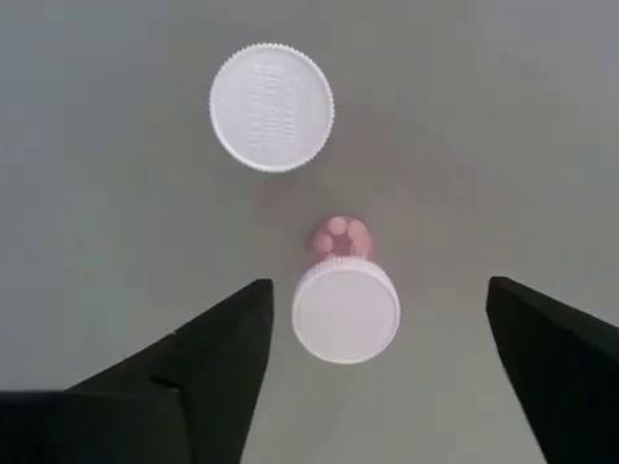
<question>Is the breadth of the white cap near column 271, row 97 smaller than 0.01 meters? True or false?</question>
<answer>False.</answer>
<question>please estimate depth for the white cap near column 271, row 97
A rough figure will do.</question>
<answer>About 0.09 meters.</answer>
